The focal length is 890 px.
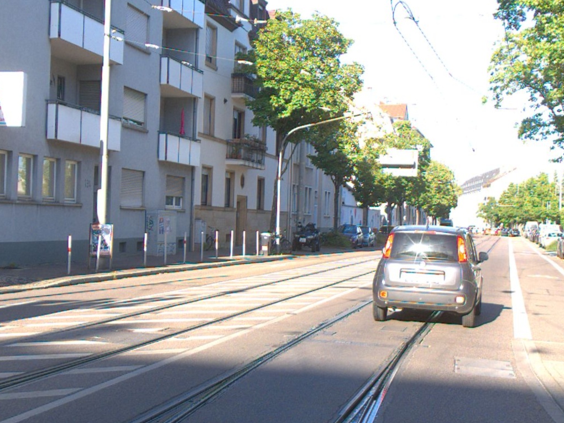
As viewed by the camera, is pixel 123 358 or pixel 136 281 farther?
pixel 136 281

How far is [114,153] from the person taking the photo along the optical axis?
3081cm

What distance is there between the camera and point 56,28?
2619 centimetres

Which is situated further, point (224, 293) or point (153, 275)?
point (153, 275)

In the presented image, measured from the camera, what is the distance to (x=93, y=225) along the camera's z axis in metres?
25.3

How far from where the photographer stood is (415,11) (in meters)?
16.5

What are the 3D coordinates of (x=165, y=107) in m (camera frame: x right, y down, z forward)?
(-5.06, -4.30, 38.68)

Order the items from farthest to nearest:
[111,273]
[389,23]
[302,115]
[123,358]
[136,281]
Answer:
[302,115] → [111,273] → [136,281] → [389,23] → [123,358]

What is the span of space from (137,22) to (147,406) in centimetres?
2706

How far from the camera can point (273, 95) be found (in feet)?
138

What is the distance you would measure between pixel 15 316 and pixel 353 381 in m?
6.62

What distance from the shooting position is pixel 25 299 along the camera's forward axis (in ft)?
54.3

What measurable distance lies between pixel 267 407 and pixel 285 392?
2.37 feet

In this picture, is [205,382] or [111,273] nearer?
[205,382]

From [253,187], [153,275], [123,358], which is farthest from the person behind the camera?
[253,187]

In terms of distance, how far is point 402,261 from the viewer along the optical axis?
13.7 metres

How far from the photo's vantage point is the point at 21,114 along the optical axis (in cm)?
2225

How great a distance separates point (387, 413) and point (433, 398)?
2.98ft

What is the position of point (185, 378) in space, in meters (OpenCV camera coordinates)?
(-0.93, 1.53, 8.54)

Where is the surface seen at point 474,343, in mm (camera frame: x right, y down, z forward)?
(2564, 1679, 12042)

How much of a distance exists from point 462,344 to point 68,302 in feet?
24.0

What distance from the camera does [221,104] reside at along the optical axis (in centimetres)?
4215

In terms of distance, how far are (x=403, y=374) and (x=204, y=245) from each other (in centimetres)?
3019
